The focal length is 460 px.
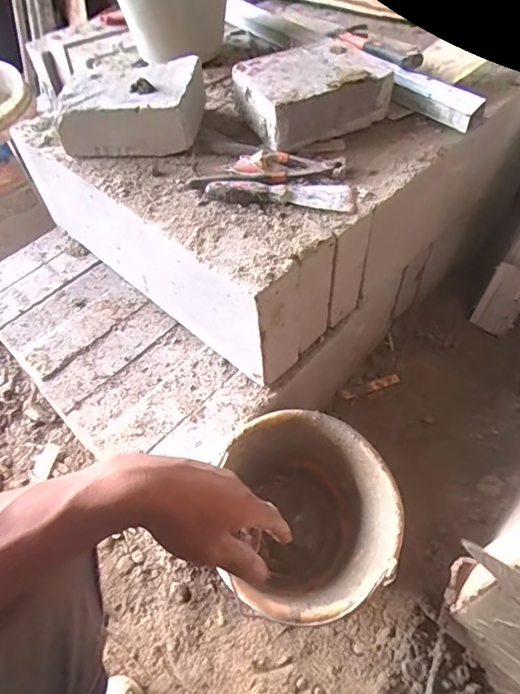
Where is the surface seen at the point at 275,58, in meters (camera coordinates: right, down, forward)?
(0.024, -0.450, 0.719)

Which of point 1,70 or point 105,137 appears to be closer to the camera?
point 105,137

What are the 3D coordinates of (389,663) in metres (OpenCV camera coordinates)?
(0.168, 0.410, 0.597)

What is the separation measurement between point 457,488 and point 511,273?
43.4cm

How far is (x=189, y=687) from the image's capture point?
610mm

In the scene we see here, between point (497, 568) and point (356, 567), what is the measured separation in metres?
0.231

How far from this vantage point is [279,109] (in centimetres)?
62.5

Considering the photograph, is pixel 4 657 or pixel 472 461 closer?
pixel 4 657

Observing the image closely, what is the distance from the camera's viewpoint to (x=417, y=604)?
0.626 m

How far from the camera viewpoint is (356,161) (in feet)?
2.208

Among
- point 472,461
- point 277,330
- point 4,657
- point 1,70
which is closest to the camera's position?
point 4,657

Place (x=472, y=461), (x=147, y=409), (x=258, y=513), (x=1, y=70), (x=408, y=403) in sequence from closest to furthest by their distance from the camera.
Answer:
(x=258, y=513)
(x=147, y=409)
(x=472, y=461)
(x=408, y=403)
(x=1, y=70)

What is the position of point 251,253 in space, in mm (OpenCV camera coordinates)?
(-10, -114, 558)

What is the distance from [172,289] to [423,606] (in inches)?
22.40

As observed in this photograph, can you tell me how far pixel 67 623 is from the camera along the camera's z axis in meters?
0.326

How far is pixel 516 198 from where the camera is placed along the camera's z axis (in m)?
1.056

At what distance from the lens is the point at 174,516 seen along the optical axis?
330 mm

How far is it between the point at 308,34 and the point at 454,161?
389 millimetres

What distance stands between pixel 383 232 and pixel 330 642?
0.581m

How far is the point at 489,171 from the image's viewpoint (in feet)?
2.829

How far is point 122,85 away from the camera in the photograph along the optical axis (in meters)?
0.677

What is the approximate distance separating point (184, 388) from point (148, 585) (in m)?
0.310

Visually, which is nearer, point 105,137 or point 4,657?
point 4,657
